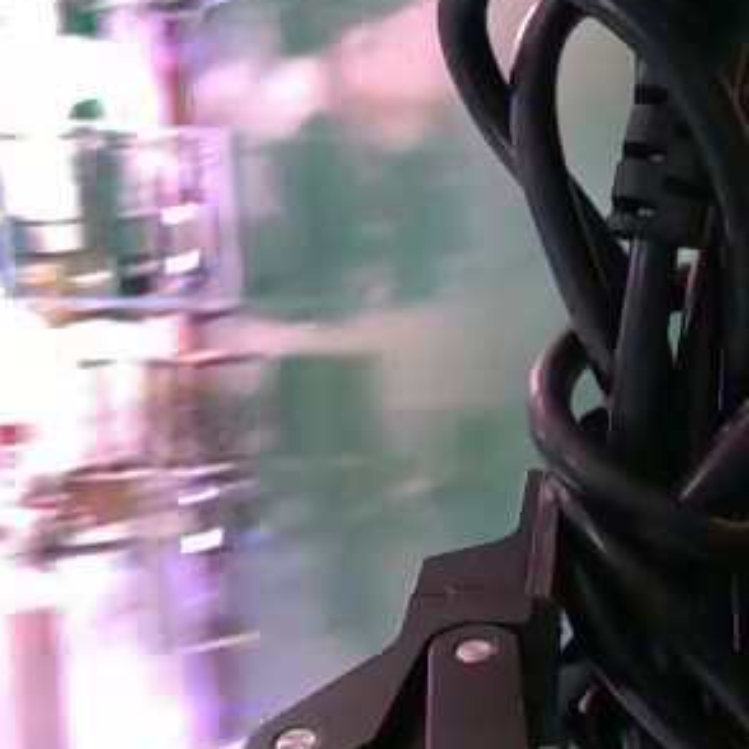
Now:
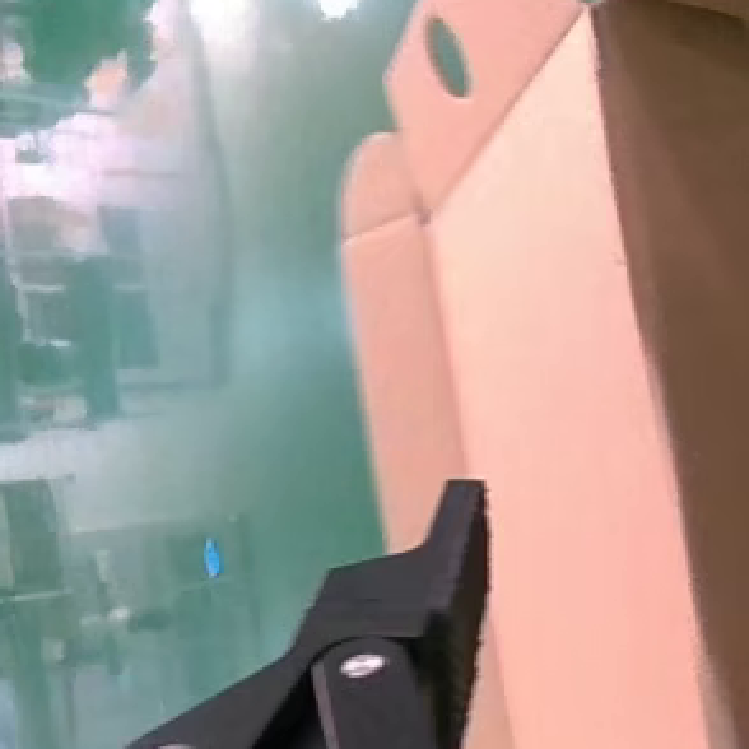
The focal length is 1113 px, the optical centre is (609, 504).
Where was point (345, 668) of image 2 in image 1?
on the gripper
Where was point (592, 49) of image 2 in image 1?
out of view
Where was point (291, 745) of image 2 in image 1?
on the gripper
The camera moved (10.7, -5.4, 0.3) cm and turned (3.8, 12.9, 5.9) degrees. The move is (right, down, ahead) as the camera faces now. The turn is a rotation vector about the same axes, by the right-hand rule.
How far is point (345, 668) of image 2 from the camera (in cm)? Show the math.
Same point in image 1: it moves with the camera, so can't triangulate
Depth: about 11.7 cm
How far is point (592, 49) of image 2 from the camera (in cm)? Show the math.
Same point in image 1: out of view, so can't triangulate
Depth: about 25.1 cm
